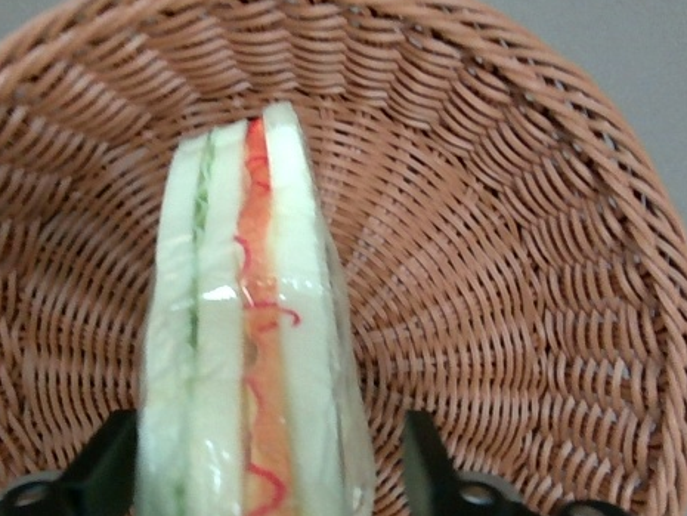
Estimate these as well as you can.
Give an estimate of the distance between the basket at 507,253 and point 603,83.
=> 3.3 in.
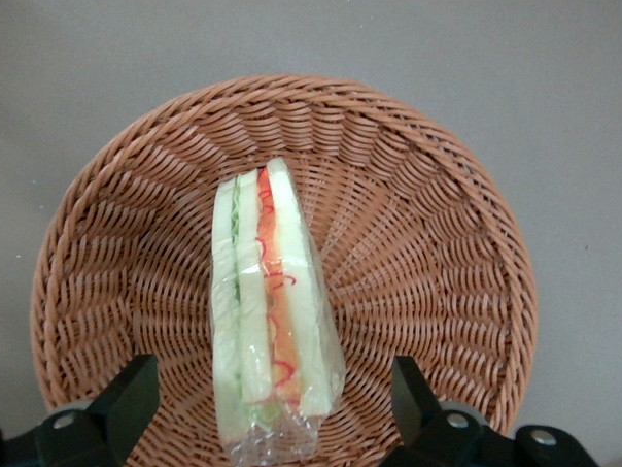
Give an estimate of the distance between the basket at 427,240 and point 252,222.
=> 5.0 in.
